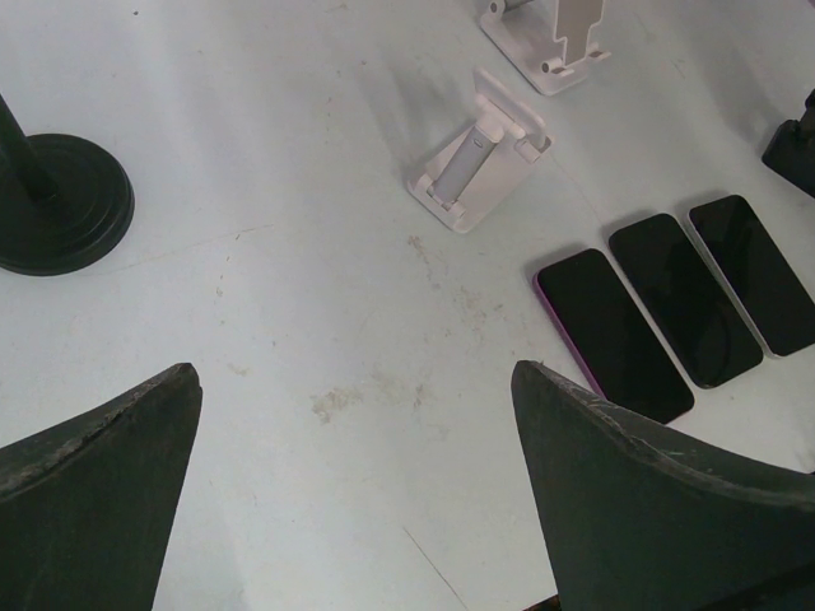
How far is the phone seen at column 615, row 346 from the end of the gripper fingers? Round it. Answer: 13 inches
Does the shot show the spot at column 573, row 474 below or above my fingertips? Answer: below
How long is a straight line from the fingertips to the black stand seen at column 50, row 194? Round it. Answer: 13 inches
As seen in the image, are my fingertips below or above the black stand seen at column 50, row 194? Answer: below
